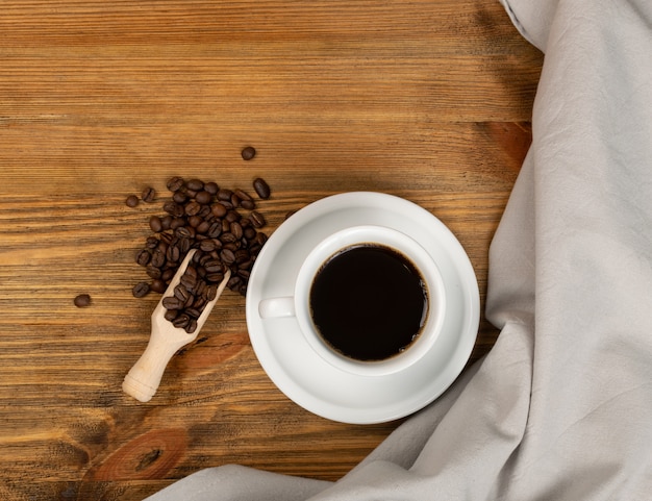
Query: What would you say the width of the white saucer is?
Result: 0.148 metres
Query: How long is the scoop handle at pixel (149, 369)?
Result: 0.042 metres
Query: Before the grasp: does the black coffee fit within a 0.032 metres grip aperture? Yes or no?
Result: No
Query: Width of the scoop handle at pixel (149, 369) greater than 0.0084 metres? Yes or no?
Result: Yes
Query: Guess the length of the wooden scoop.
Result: 0.103 metres
